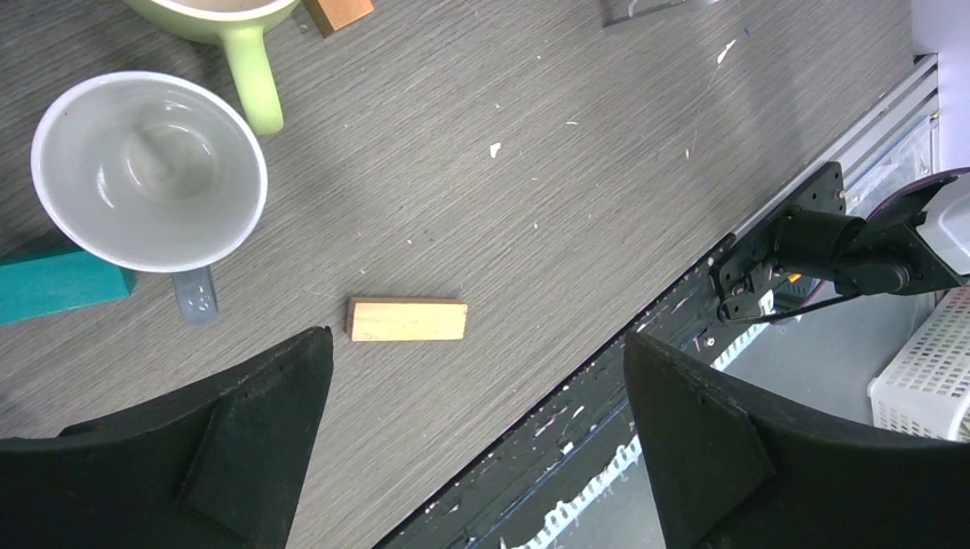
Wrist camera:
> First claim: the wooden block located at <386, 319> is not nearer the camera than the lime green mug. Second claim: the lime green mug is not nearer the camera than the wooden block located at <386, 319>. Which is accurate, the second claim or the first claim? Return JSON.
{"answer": "the first claim"}
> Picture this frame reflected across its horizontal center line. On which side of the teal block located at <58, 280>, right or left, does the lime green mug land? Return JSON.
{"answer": "right"}
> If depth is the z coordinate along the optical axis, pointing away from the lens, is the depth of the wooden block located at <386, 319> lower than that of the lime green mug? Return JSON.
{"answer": "no"}
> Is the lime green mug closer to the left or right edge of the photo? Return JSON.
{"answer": "left"}
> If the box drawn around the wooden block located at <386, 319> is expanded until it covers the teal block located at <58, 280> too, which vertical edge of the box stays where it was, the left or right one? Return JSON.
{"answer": "right"}
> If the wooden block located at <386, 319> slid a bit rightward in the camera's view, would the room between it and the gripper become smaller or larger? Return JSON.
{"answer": "smaller"}
